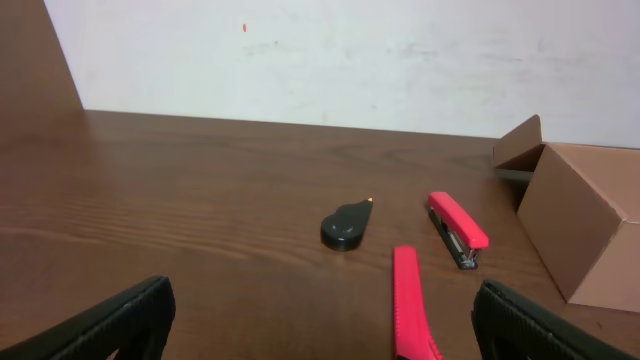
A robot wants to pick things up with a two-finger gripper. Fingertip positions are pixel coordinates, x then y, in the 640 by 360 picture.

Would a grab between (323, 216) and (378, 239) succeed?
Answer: Yes

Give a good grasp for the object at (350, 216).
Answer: [[329, 213], [376, 236]]

